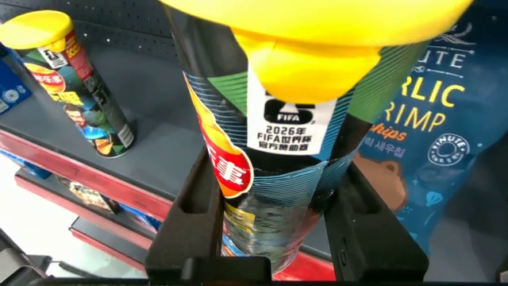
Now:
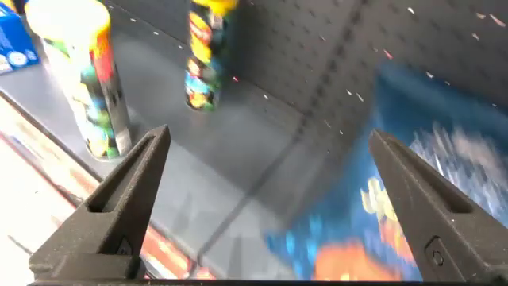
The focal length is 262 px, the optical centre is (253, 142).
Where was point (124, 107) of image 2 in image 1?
[116, 104]
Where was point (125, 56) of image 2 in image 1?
[106, 66]
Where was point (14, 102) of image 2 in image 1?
[21, 134]
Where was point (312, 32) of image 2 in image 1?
out of view
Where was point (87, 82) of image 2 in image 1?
[73, 84]
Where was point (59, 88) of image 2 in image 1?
[55, 111]
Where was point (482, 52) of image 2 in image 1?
out of view
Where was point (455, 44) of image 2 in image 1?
out of view
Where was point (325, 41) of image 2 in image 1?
out of view
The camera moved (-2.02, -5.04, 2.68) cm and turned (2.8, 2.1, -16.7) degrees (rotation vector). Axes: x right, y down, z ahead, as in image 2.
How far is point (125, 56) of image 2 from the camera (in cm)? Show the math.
Same point in image 1: (106, 66)
Lens distortion: small
Corrected for the turn = (106, 66) rotated by (-2.8, -2.1, 16.7) degrees = (122, 38)
Parallax in y = 38 − 56 = -18 px
Pixels from centre = 38 − 142 = -104 px
Depth = (focal length × move down − pixels from centre × move ahead) / parallax = (262 × (-5.04) − (-104) × 2.68) / (-18) = (-1320.48 − (-278.72)) / (-18) = -1041.76 / (-18) = 57.9 cm
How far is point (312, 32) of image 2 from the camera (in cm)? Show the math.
Same point in image 1: out of view, so can't triangulate
Depth ≈ 40.7 cm
